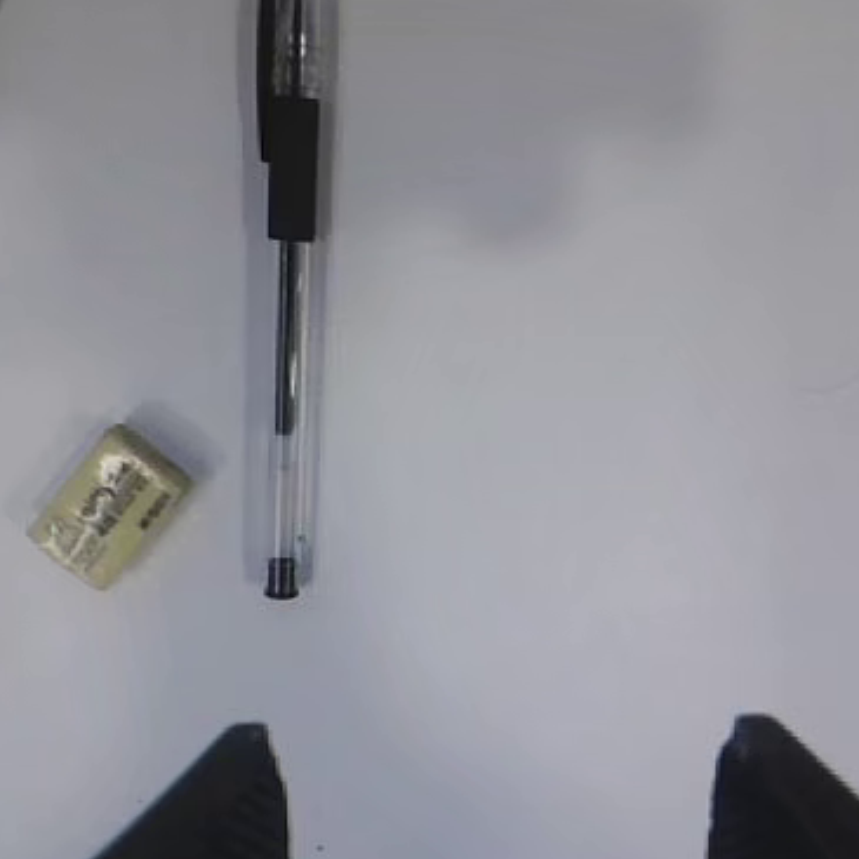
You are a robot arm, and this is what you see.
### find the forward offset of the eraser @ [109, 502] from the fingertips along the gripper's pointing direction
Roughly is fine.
0.14 m

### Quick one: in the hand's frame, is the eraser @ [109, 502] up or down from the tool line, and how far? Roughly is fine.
down: 0.03 m

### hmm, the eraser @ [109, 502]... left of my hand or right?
left

